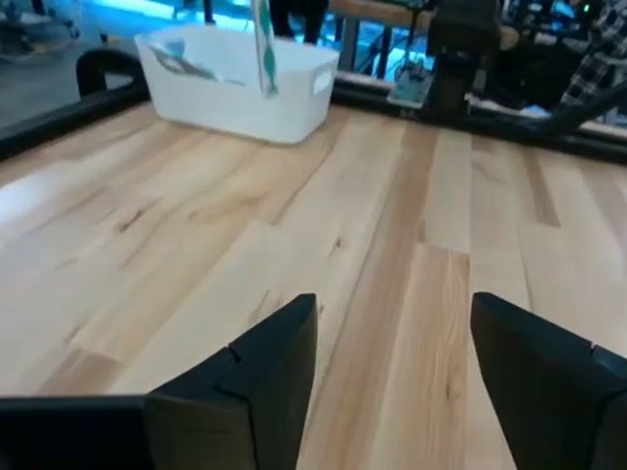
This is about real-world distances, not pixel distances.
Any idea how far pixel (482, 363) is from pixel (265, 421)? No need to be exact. 6 centimetres
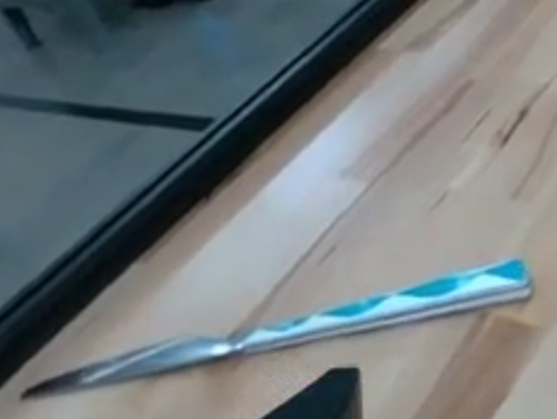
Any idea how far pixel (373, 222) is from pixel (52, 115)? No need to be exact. 293 centimetres
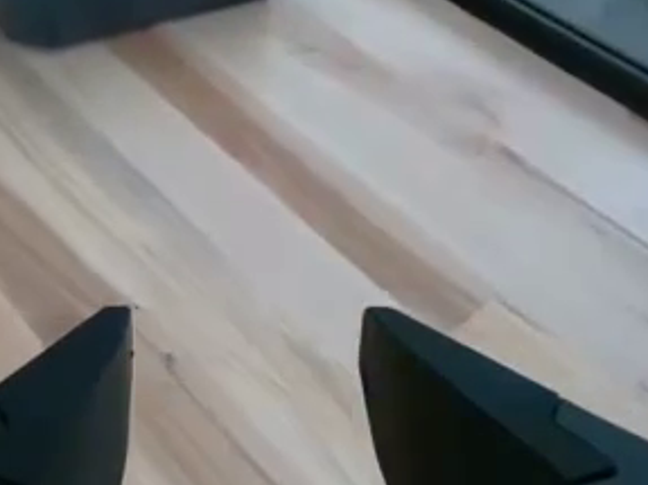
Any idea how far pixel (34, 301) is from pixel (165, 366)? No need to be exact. 6 centimetres
